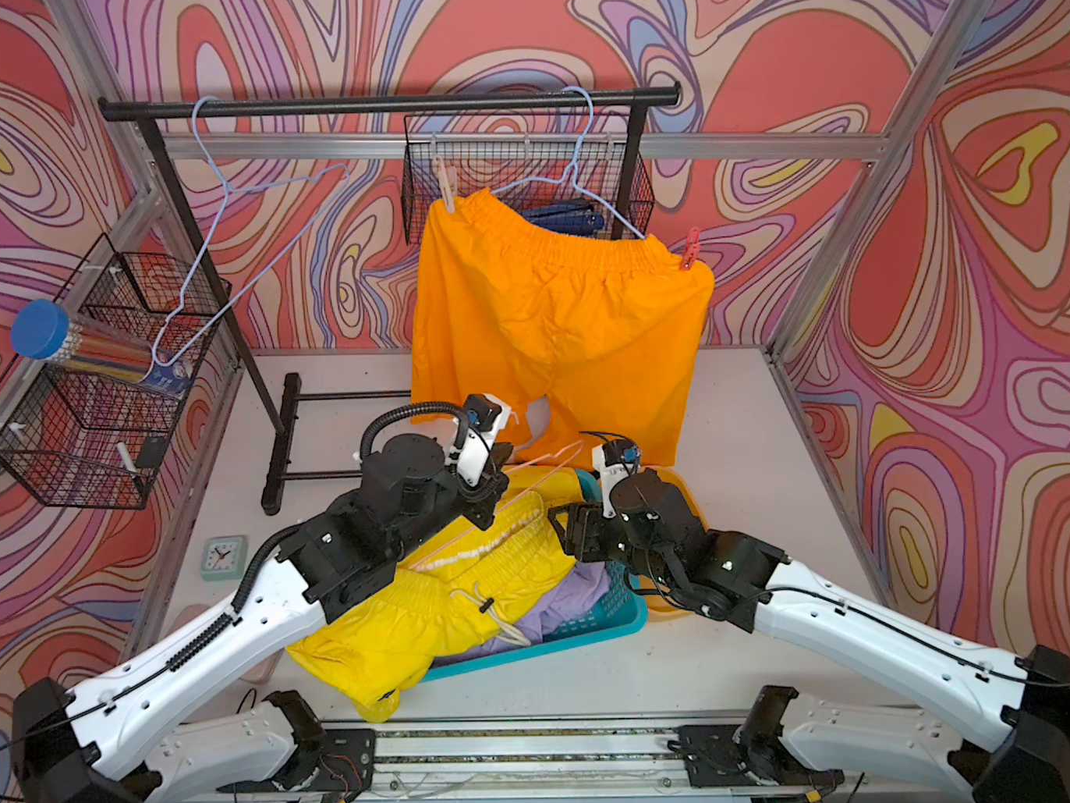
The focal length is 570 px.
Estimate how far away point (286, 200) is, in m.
1.000
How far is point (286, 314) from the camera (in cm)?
118.7
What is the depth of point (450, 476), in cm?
59.8
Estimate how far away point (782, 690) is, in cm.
68.2
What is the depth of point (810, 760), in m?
0.618
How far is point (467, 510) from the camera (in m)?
0.599
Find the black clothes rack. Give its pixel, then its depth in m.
(285, 477), 1.022 m
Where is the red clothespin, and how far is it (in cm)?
(694, 246), 64.8 cm
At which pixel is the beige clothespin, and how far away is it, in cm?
(449, 180), 76.3 cm
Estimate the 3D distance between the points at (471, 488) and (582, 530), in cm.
15.8
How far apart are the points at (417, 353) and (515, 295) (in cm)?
27.0
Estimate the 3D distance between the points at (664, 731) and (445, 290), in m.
0.703
